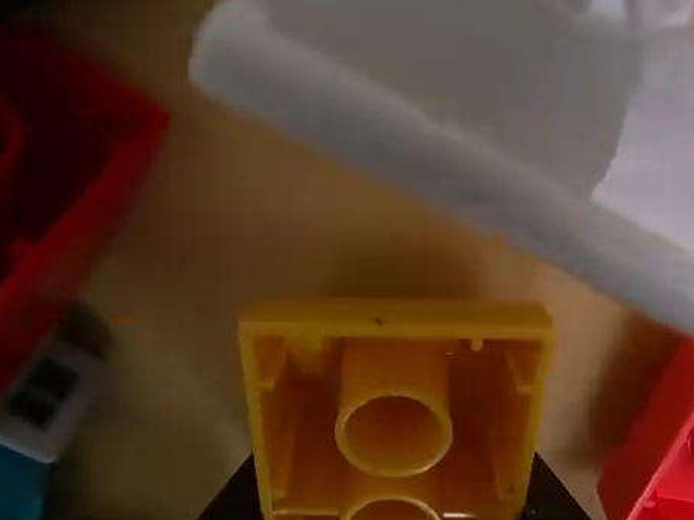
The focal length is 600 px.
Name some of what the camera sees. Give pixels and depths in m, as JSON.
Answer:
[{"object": "yellow-orange block", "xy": [396, 459], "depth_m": 0.070}]

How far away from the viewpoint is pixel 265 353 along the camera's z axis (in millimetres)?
68

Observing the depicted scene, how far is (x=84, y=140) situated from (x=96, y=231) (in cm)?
1.1

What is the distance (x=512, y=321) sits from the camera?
62 millimetres

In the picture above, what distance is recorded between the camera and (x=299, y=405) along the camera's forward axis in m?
0.078

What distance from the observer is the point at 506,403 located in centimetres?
7.1

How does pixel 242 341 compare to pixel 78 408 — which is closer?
pixel 242 341

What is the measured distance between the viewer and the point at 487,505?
0.072 meters

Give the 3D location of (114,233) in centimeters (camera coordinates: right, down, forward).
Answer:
(-3.2, -0.4, 8.4)

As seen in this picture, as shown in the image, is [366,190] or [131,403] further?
[131,403]

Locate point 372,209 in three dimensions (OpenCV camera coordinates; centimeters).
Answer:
(0.3, -0.7, 8.0)

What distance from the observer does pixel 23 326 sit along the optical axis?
0.065 meters

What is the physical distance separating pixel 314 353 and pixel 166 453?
0.046 m

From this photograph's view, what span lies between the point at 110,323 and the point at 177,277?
1.4 cm

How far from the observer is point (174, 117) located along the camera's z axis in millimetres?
76

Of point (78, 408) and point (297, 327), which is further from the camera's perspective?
point (78, 408)

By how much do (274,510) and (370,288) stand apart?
3.2 cm

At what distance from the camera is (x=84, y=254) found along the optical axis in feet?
0.237
